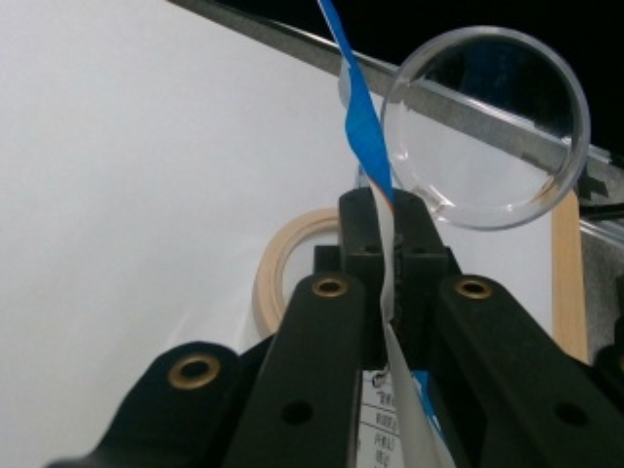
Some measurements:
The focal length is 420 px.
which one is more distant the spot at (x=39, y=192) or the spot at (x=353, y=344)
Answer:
The more distant is the spot at (x=39, y=192).
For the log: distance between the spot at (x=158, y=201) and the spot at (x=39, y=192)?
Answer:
It's about 6.7 cm.
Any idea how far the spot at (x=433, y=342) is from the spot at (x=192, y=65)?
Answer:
Close to 34.1 cm.
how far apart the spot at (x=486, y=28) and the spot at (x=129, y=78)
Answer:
I get 28.0 cm.
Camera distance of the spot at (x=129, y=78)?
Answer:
Approximately 33.3 cm.
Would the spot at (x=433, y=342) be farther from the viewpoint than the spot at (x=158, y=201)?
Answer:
no
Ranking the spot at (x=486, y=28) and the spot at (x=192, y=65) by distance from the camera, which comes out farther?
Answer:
The spot at (x=192, y=65) is more distant.
